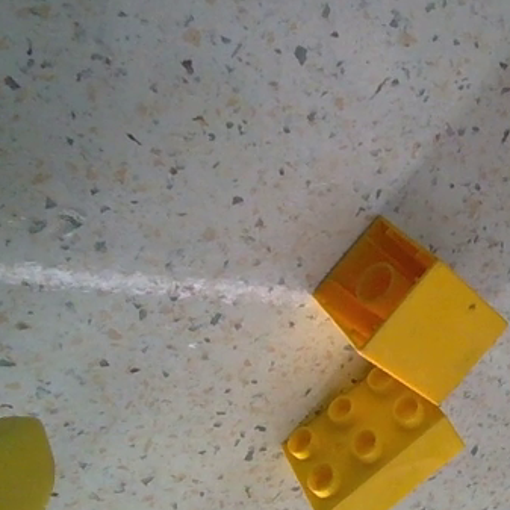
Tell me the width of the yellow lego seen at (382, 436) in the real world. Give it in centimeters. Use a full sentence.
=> The breadth of the yellow lego seen at (382, 436) is about 4.5 centimeters.
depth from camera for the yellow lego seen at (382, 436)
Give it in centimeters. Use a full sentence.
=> The depth of the yellow lego seen at (382, 436) is 17.6 centimeters.
